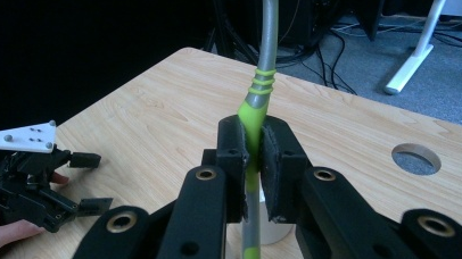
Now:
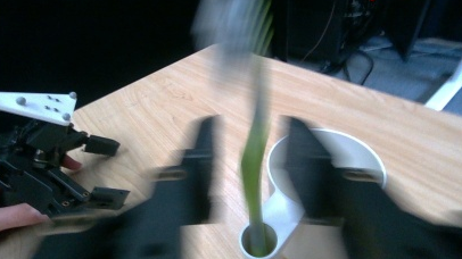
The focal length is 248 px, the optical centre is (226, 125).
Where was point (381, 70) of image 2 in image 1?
[352, 49]
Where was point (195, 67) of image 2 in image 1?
[165, 74]
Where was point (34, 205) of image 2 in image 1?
[31, 220]
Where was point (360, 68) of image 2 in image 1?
[332, 49]
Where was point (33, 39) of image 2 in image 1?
[4, 55]
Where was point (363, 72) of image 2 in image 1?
[335, 52]
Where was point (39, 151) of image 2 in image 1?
[29, 176]
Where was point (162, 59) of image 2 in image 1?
[137, 60]
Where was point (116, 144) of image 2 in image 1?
[98, 157]
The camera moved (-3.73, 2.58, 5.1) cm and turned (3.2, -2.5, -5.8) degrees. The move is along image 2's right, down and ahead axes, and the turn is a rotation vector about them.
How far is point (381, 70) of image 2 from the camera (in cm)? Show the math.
In image 1: (352, 49)
Lens distortion: small
Corrected for the turn = (352, 49) rotated by (-3.2, 2.5, 5.8) degrees = (370, 76)
Disparity in x = 370 - 381 = -11 px
Pixels from centre = 370 - 226 = 144 px
Depth = (focal length × move right - pixels from centre × move ahead) / disparity = (248 × (-3.73) - 144 × 5.1) / (-11) = (-925.04 - 734.4) / (-11) = -1659.44 / (-11) = 150.9 cm
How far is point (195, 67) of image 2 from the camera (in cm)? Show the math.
In image 1: (165, 74)
Lens distortion: small
Corrected for the turn = (165, 74) rotated by (-3.2, 2.5, 5.8) degrees = (182, 83)
Disparity in y = 83 - 67 = 16 px
Pixels from centre = 83 - 125 = -42 px
Depth = (focal length × move down - pixels from centre × move ahead) / disparity = (248 × 2.58 - (-42) × 5.1) / 16 = (639.84 - (-214.2)) / 16 = 854.04 / 16 = 53.4 cm
